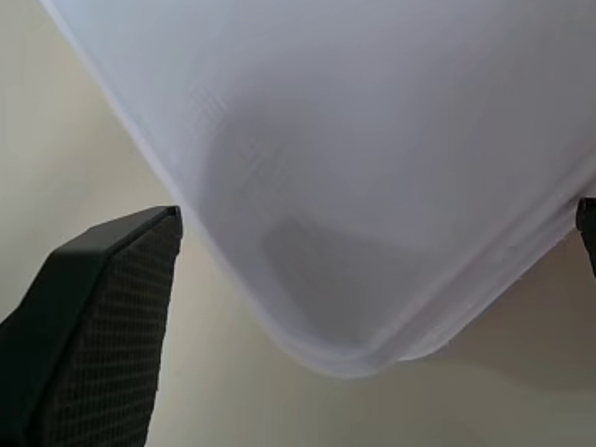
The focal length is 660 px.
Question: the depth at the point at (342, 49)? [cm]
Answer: 10.2

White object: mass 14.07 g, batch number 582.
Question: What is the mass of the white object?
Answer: 14.07 g

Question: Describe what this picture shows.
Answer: A close-up of a smooth white object with a rounded corner on a plain beige surface, with dark gripper fingers at the left and right edges.

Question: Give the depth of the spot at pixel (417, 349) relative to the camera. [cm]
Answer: 11.3

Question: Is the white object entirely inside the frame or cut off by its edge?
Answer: Cut off by the edge

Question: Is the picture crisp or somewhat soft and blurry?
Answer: Somewhat soft and blurry

